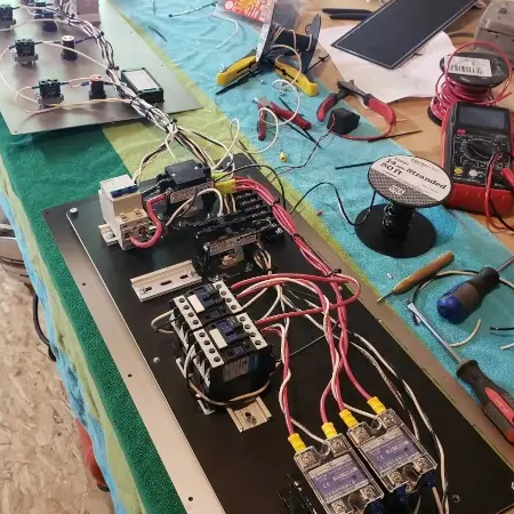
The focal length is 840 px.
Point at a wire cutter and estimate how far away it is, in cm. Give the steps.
Position in the image: (259, 66)
Endpoints: (221, 71), (318, 86)
Apparent size = √((318 - 221)² + (86 - 71)²) = 98 px
Actual size ≈ 15.0 cm
Depth = focal length × actual size / apparent size = 840 × 15.0 / 98 = 128.6 cm
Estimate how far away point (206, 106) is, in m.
1.234
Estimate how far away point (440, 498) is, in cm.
77.1
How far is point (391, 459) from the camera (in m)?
0.746
